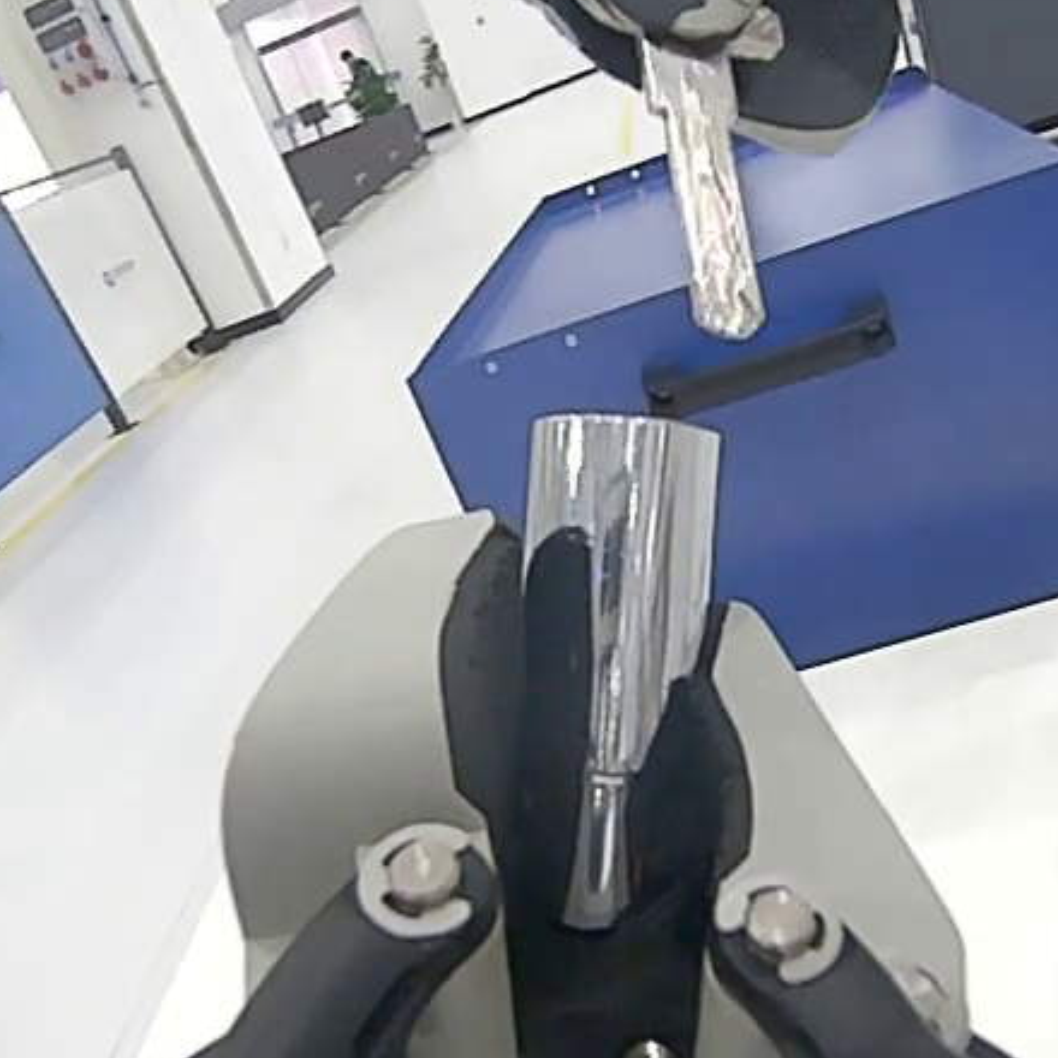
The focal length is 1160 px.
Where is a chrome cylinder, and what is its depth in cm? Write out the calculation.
Pixel: (633, 486)
Edge pixels: (591, 928), (627, 417)
Size in pixels = sqrt((627 - 591)**2 + (928 - 417)**2) = 512 px
True size ~ 5.2 cm
Distance from the camera = focal length * true size / size in pixels = 1160 * 5.2 / 512 = 11.8 cm
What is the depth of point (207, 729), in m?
2.324
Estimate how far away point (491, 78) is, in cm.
708.3
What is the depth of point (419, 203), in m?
7.475
